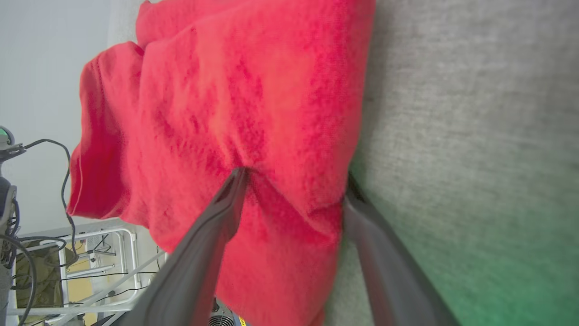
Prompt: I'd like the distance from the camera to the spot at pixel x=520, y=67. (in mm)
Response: 46 millimetres

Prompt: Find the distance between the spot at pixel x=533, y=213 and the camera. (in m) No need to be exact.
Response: 0.05 metres

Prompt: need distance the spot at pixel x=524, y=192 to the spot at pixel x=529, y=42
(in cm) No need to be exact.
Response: 3 centimetres

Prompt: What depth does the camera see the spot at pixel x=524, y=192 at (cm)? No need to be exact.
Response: 5 centimetres

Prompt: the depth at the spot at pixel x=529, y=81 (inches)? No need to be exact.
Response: 2 inches

